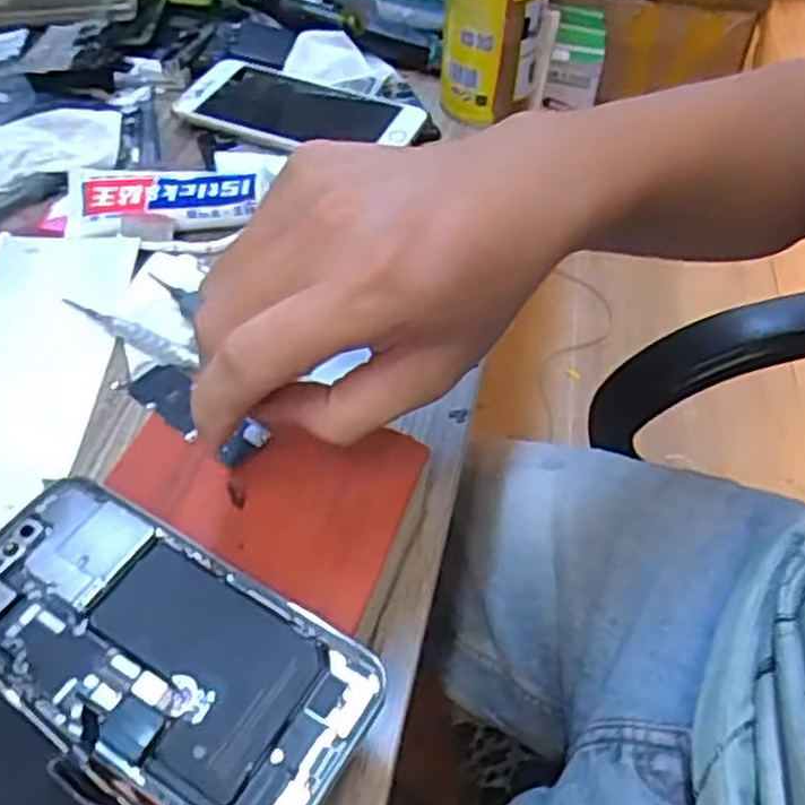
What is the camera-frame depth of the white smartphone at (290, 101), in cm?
56.5
